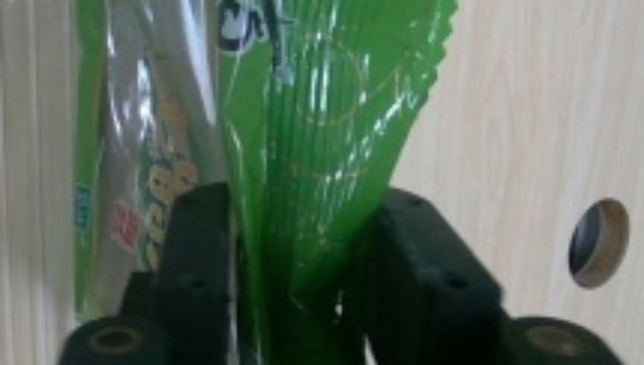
(1) closest to cam between the surface at (333, 228) and the surface at (88, 22)?
Solution: surface at (333, 228)
(2) does the camera sit more than 0.17 m from the surface at (160, 321)
Solution: no
(3) Give the pixel coordinates of a green snack packet. It may not be in the frame, in which case answer "absent".
Solution: (280, 109)
